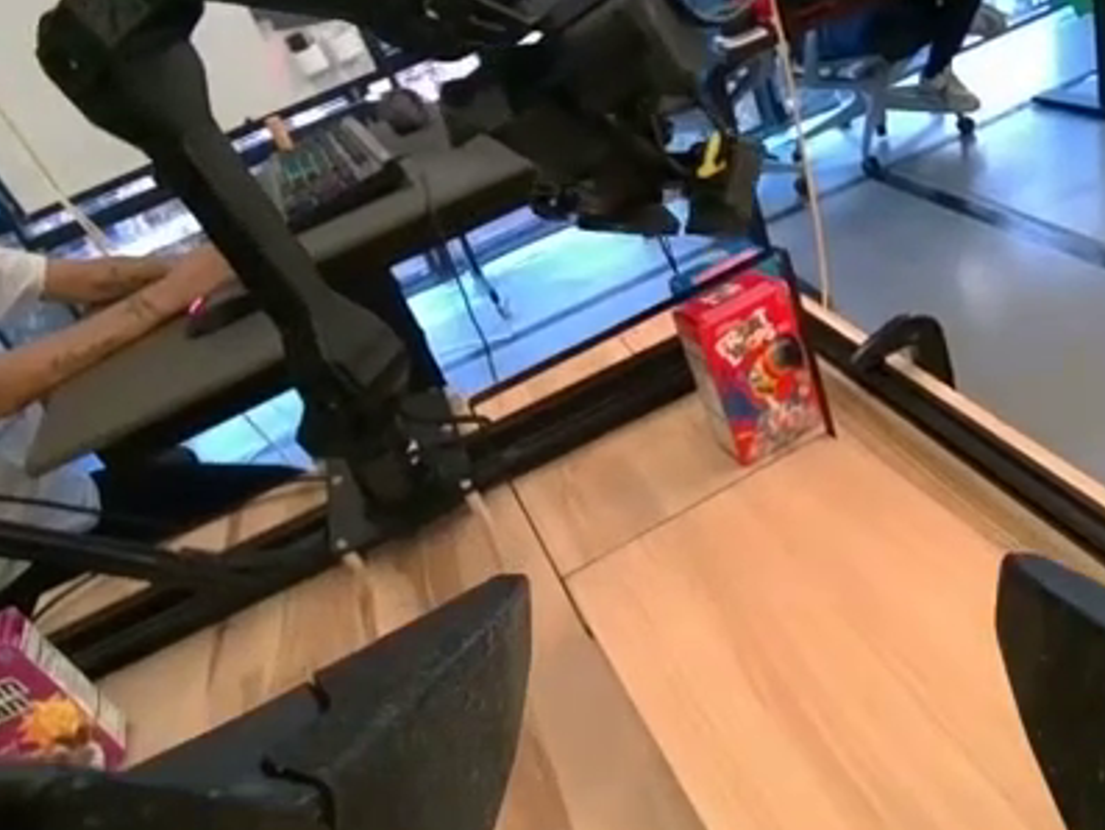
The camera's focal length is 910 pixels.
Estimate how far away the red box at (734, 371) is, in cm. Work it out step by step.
Physical size: about 8.3 cm
Edge pixels: (696, 385), (804, 348)
Apparent size = sqrt((804 - 696)^2 + (385 - 348)^2) = 114 px
Distance from the camera = focal length * physical size / apparent size = 910 * 8.3 / 114 = 66.3 cm
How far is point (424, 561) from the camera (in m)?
0.706
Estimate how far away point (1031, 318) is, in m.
2.385
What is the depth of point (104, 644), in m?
0.721
